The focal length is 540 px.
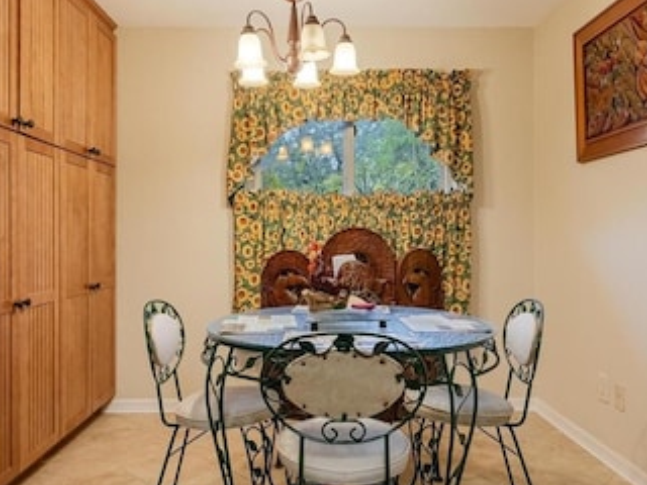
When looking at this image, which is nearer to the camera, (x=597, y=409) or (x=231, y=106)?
(x=597, y=409)

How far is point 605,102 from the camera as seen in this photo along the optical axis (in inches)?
116

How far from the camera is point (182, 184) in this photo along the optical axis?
12.2 feet

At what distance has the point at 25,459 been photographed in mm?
2535

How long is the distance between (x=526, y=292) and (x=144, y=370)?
2698mm

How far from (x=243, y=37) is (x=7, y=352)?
1754 millimetres

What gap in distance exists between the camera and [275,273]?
3.36 metres

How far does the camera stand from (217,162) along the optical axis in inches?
147

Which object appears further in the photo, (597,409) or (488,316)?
(488,316)

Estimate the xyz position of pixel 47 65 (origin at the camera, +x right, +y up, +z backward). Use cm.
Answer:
(-143, 91, -272)

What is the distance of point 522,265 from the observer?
3850 mm

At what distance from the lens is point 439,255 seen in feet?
12.2

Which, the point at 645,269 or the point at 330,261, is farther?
the point at 330,261

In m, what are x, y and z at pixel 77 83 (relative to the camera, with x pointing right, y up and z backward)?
(-1.43, 0.92, -3.07)

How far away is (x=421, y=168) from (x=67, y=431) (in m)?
2.76

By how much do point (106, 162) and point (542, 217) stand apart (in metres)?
2.95

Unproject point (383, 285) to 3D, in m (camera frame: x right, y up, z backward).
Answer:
(0.35, -0.26, -3.30)

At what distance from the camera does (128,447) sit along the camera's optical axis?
307 centimetres

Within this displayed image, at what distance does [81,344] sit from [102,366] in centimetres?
37

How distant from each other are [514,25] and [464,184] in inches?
46.4

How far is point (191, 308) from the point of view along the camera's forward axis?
372 cm
